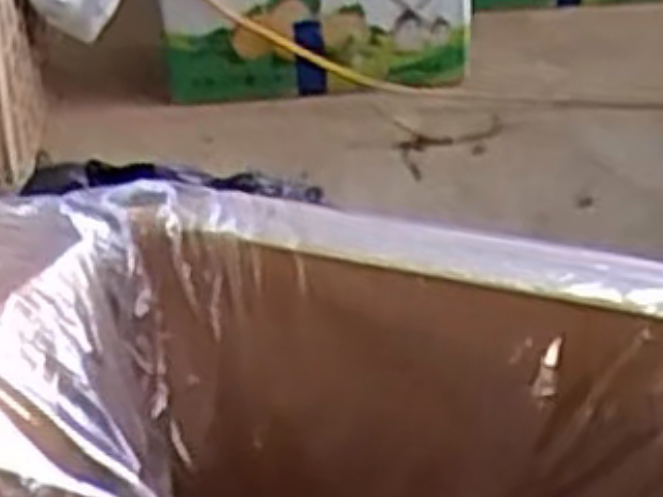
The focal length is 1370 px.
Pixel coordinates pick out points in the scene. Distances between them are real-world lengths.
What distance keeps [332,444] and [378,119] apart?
39.11 inches

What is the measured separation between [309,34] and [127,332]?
1.10m

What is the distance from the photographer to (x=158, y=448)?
0.92m

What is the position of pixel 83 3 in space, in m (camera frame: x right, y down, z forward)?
(-0.336, -0.333, 1.841)

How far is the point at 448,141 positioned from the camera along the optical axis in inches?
71.67

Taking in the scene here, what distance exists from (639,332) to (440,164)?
3.483ft

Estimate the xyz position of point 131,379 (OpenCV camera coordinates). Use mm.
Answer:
(-134, 88, 916)

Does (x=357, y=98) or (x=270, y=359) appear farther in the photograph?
(x=357, y=98)

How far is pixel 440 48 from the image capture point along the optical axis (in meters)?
2.00

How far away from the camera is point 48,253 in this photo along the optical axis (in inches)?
35.60

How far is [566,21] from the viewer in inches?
87.43

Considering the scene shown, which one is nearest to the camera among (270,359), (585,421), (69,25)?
(585,421)

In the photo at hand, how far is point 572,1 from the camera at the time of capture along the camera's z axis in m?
2.32

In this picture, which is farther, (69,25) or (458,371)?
(69,25)

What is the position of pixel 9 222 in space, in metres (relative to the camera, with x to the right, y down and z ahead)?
(-0.226, -0.018, 0.952)

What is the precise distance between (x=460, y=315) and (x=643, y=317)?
0.11 m

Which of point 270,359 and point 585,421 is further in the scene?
point 270,359

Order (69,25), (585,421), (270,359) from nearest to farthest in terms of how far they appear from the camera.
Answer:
(585,421), (270,359), (69,25)

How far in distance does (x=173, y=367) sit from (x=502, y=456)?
233mm

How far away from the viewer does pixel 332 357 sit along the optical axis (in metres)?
0.90

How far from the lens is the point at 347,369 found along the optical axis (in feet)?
2.96

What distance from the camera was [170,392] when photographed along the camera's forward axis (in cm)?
95.0

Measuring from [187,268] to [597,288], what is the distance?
0.27 meters
